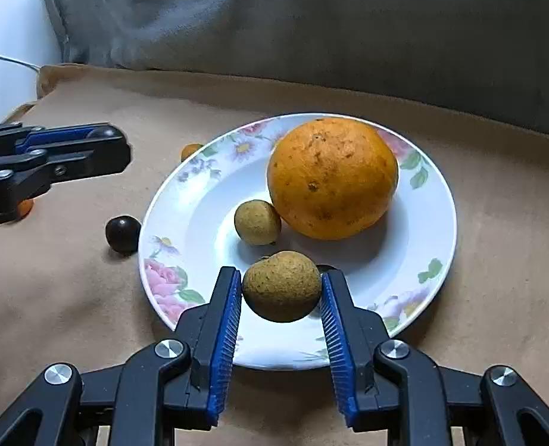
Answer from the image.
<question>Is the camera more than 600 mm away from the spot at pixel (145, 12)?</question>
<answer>nope</answer>
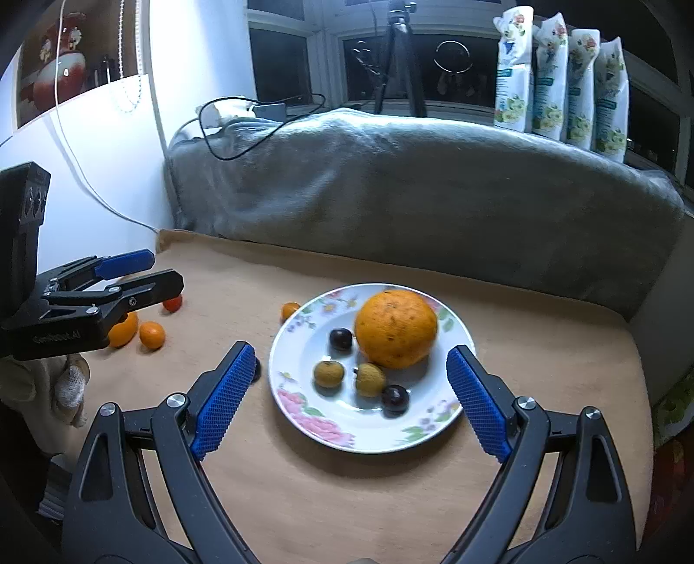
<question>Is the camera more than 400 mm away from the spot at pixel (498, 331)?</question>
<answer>nope</answer>
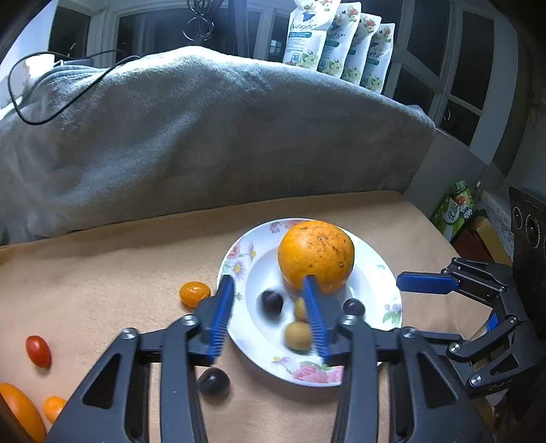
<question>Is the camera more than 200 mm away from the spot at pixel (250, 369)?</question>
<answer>nope</answer>
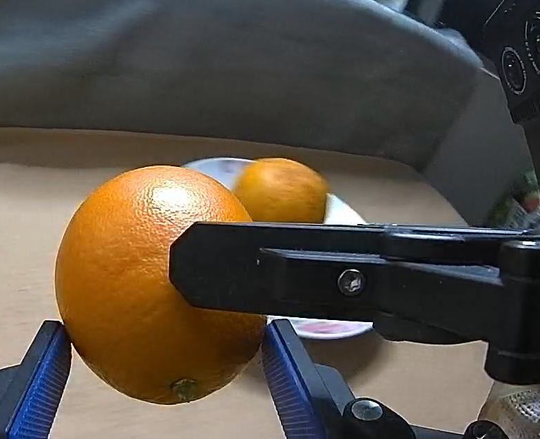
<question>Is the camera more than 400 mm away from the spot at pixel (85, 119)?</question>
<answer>nope</answer>
